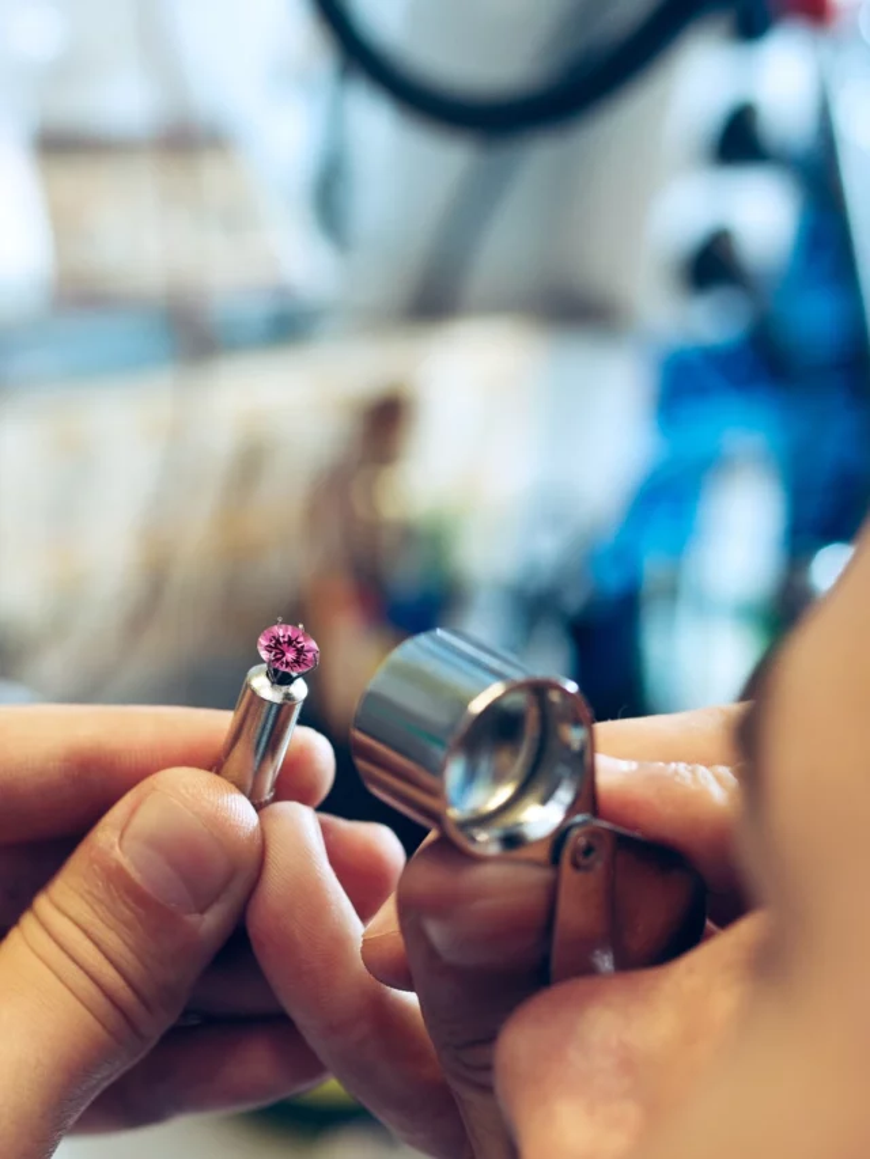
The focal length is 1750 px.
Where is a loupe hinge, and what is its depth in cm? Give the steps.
Location: (583, 900)
Edge pixels: (579, 974), (587, 815)
Apparent size = sqrt((587 - 579)**2 + (974 - 815)**2) = 159 px
Physical size ~ 1.8 cm
Distance = focal length * physical size / apparent size = 1750 * 1.8 / 159 = 19.8 cm
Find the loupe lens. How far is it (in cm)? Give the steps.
Location: (517, 768)
Edge pixels: (472, 845), (563, 689)
Apparent size = sqrt((563 - 472)**2 + (845 - 689)**2) = 181 px
Physical size ~ 2.0 cm
Distance = focal length * physical size / apparent size = 1750 * 2.0 / 181 = 19.3 cm
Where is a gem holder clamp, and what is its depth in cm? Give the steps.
Location: (268, 712)
Edge pixels: (242, 792), (294, 627)
Apparent size = sqrt((294 - 242)**2 + (792 - 627)**2) = 173 px
Physical size ~ 2.3 cm
Distance = focal length * physical size / apparent size = 1750 * 2.3 / 173 = 23.3 cm
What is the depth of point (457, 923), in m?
0.196
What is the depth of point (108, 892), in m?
0.246
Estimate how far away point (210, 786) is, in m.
0.248
